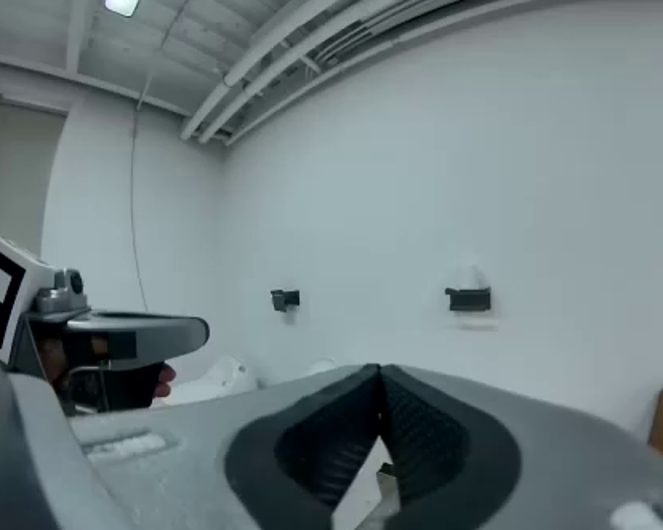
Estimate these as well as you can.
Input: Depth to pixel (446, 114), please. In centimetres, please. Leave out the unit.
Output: 95.4
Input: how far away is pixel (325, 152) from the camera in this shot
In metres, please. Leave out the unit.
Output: 1.461
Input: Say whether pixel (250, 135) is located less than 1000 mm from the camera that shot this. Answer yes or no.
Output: no
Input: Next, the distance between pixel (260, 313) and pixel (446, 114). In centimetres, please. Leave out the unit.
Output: 184.7
